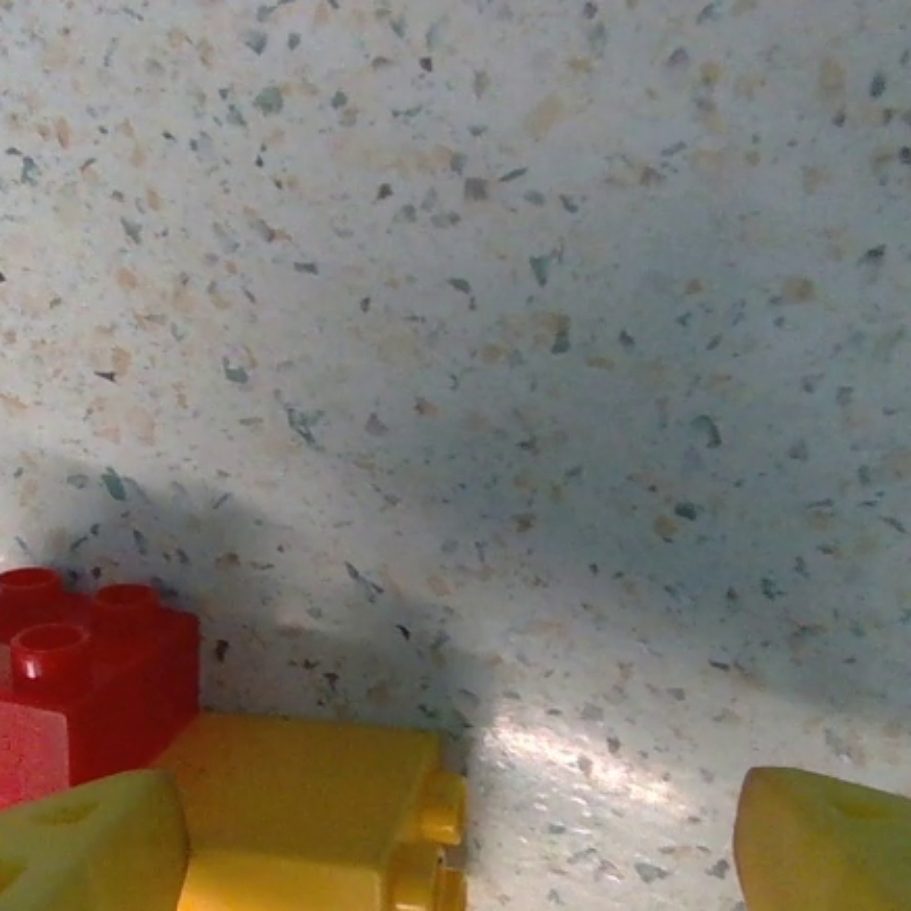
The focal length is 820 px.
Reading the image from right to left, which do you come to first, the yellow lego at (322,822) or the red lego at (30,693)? The yellow lego.
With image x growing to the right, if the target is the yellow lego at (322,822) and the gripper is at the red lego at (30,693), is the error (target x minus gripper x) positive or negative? Positive.
